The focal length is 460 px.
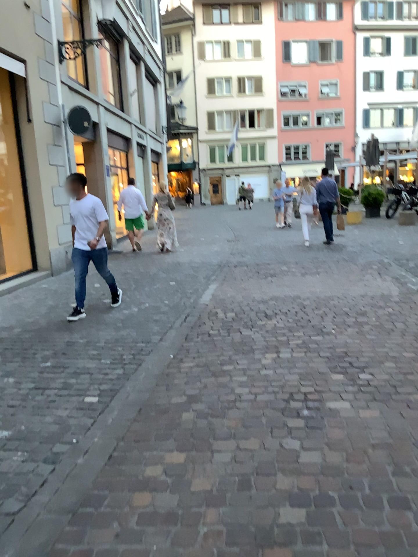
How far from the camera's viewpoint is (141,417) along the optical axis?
9.43 feet

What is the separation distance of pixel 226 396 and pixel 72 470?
1083mm

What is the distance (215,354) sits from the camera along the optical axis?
3836 mm

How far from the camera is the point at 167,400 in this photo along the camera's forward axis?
309cm

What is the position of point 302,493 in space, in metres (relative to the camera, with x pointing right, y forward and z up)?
(0.41, 2.00, -0.95)

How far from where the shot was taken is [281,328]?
4379mm

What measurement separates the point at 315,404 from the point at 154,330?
220cm

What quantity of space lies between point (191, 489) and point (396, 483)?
2.96 ft

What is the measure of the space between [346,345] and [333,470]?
1.79 m

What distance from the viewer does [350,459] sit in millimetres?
2223

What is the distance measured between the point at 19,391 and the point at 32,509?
1403 millimetres

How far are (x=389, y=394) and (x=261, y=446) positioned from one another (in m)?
1.00

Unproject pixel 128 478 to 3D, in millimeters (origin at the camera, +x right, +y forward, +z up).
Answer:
(-381, 2221, -987)

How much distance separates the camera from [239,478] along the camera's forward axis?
2133 mm

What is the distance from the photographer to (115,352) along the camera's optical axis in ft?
13.4

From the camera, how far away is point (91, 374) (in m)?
3.60

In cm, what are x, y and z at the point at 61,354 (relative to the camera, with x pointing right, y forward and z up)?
(-129, 406, -72)

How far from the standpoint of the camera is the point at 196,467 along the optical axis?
7.41 ft
